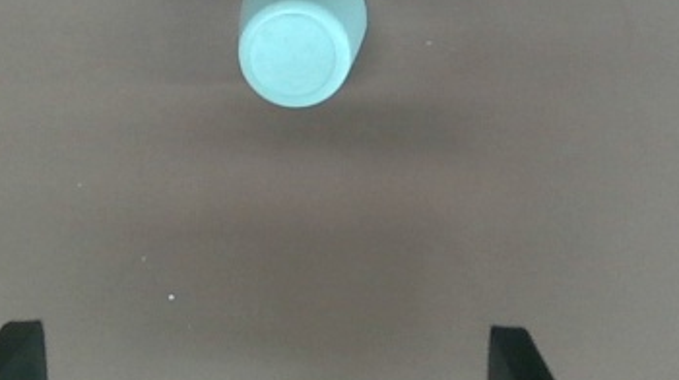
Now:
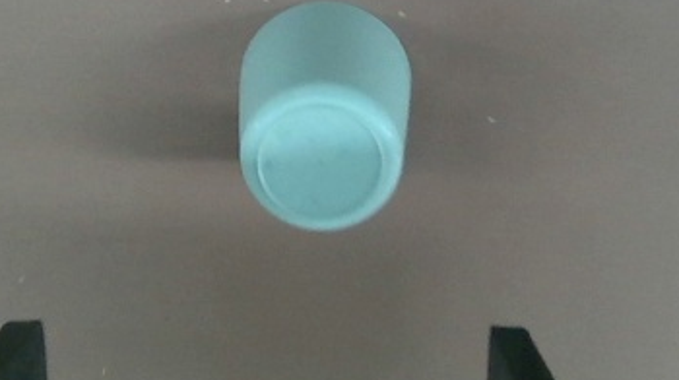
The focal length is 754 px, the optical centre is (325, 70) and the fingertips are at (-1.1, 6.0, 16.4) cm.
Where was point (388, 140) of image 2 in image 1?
[340, 37]
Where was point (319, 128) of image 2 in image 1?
[291, 31]
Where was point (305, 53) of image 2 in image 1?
out of view
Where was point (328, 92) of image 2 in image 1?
[299, 6]
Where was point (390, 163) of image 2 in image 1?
[343, 55]
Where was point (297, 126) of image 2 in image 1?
[276, 29]
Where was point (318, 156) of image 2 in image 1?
[291, 49]
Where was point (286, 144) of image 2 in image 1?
[268, 42]
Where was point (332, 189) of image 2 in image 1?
[301, 73]
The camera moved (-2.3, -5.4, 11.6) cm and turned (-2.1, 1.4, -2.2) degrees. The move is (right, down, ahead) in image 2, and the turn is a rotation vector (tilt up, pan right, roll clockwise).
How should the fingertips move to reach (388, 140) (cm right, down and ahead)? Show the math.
In image 1: (340, 37)
Lens distortion: small
Without the rotation = (340, 37) rotated by (2.1, -1.4, 2.2) degrees = (323, 10)
Disparity in y = 10 - 140 = -130 px
Pixels from centre = 10 - 70 = -60 px
Depth = (focal length * move down - pixels from centre * move ahead) / disparity = (754 * (-5.4) - (-60) * 11.6) / (-130) = (-4071.6 - (-696)) / (-130) = -3375.6 / (-130) = 26.0 cm
Right of the camera = (x - centre x) * depth / focal length = (388 - 325) * 26.0 / 754 = 2.2 cm
Down from the camera = (y - centre y) * depth / focal length = (140 - 70) * 26.0 / 754 = 2.4 cm
From the fingertips = (right, down, depth) - fingertips = (2.2, 2.4, 26.0) - (-1.1, 6.0, 16.4) = (3.3, -3.6, 9.6) cm
Between the fingers? no
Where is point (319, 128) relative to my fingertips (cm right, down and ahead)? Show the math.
In image 1: (291, 31)
Lens distortion: small
Without the rotation = (291, 31) rotated by (2.1, -1.4, 2.2) degrees = (274, 2)
Disparity in y = 2 - 128 = -126 px
Pixels from centre = 2 - 70 = -68 px
Depth = (focal length * move down - pixels from centre * move ahead) / disparity = (754 * (-5.4) - (-68) * 11.6) / (-126) = (-4071.6 - (-788.8)) / (-126) = -3282.8 / (-126) = 26.1 cm
Right of the camera = (x - centre x) * depth / focal length = (319 - 325) * 26.1 / 754 = -0.2 cm
Down from the camera = (y - centre y) * depth / focal length = (128 - 70) * 26.1 / 754 = 2.0 cm
From the fingertips = (right, down, depth) - fingertips = (-0.2, 2.0, 26.1) - (-1.1, 6.0, 16.4) = (0.9, -4.0, 9.7) cm
Between the fingers? no
